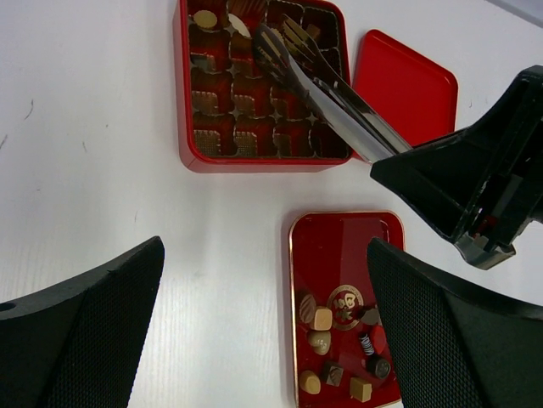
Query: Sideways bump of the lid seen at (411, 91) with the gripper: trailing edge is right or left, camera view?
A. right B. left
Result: B
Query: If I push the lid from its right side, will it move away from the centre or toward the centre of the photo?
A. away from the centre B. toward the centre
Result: B
